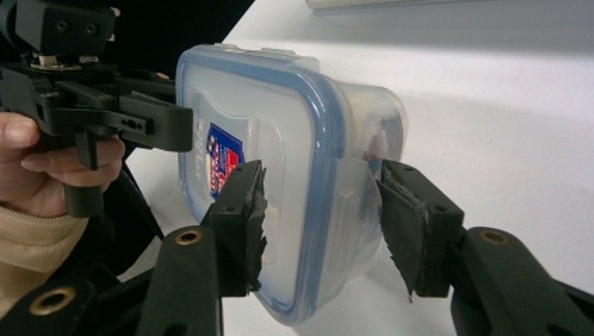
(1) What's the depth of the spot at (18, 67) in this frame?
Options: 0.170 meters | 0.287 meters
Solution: 0.170 meters
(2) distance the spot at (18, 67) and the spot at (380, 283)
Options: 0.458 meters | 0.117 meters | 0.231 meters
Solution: 0.231 meters
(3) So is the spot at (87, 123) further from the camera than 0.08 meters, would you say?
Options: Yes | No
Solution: Yes
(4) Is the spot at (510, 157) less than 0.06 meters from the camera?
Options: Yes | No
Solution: No
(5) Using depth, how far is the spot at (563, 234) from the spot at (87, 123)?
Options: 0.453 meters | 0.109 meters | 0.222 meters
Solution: 0.222 meters
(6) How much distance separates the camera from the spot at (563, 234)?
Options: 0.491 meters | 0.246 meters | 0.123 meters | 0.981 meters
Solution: 0.123 meters
